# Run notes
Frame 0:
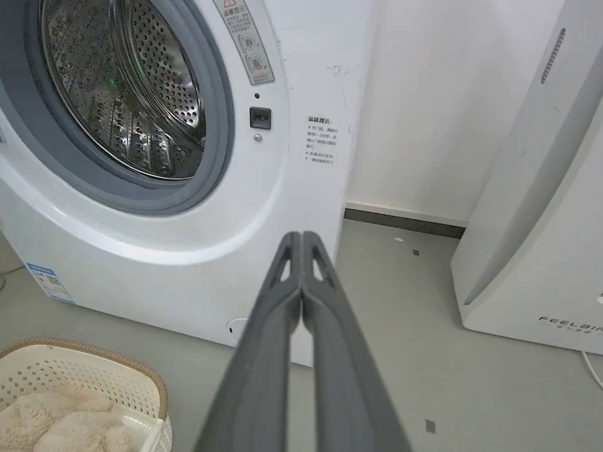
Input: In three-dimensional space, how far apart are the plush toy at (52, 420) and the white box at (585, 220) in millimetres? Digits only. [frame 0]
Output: 844
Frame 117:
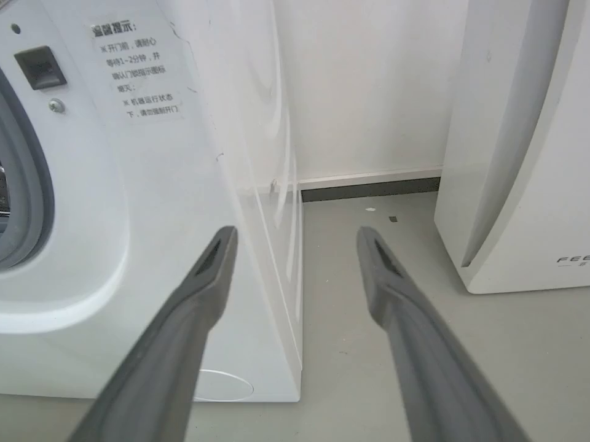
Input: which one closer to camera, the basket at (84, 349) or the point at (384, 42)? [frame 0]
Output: basket at (84, 349)
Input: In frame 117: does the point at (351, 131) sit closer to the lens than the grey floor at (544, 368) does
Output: no
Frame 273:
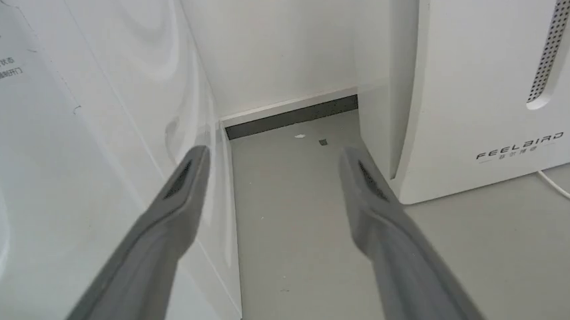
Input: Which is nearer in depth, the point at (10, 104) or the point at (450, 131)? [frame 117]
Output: point at (10, 104)
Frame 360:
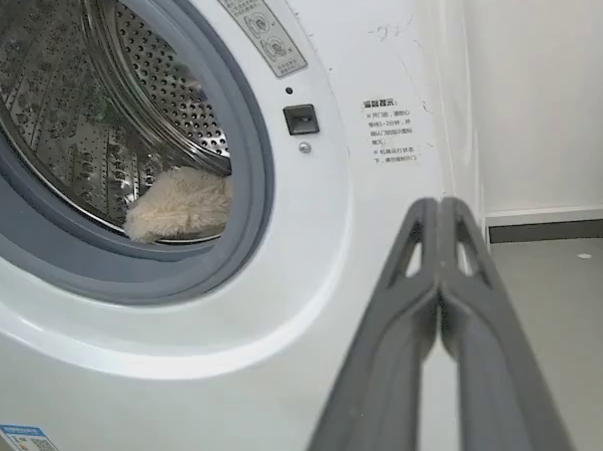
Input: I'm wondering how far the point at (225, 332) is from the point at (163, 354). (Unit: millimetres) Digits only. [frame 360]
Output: 84
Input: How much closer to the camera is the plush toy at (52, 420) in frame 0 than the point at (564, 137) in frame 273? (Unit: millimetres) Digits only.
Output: 119
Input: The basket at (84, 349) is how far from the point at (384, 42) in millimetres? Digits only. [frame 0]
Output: 816
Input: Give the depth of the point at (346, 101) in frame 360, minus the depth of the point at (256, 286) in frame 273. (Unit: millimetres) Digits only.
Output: -219
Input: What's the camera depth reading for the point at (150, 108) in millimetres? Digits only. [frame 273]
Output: 313
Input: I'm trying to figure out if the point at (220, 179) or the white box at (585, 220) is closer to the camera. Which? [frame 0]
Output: point at (220, 179)
